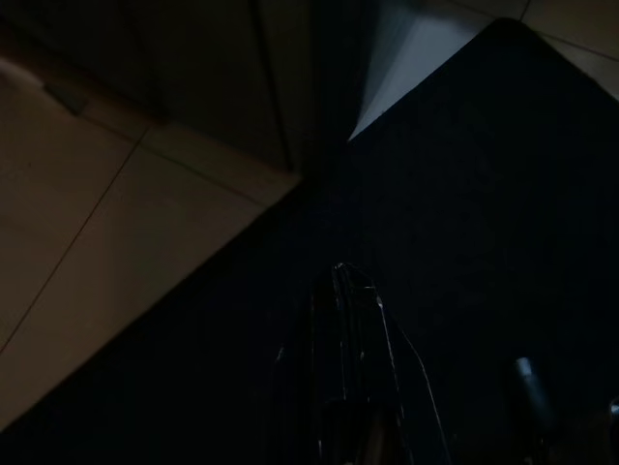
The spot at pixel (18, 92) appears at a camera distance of 87.3cm.
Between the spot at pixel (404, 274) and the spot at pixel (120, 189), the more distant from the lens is the spot at pixel (120, 189).
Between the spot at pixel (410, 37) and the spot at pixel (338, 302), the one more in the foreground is the spot at pixel (338, 302).
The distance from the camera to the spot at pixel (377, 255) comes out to 70.9cm.
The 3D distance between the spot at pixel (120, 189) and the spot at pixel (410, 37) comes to 69.1cm.
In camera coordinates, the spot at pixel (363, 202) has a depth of 73.5cm.
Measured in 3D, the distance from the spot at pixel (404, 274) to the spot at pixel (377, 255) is 5.9cm.
